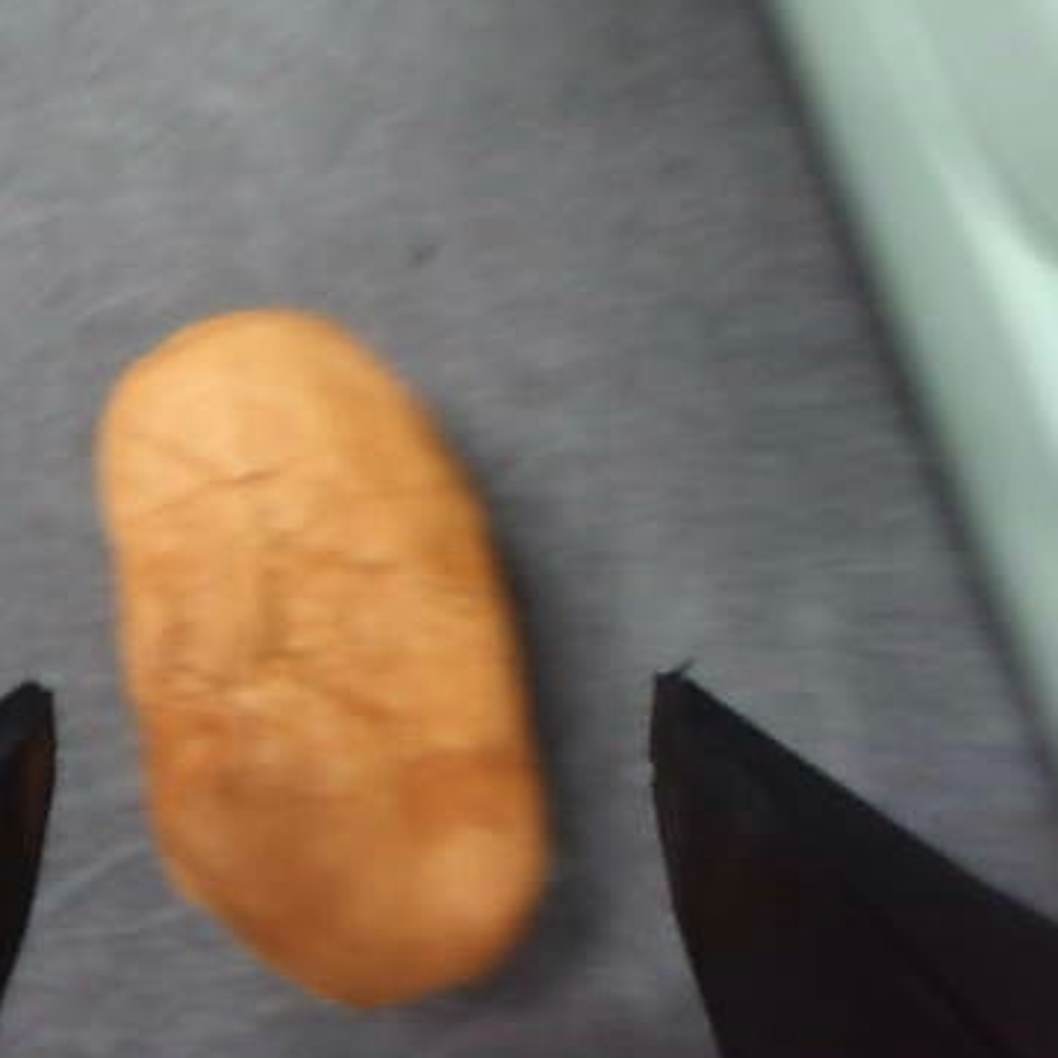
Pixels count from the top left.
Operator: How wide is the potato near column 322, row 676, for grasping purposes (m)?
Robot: 0.050 metres
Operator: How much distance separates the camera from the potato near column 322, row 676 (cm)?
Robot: 16.6 centimetres
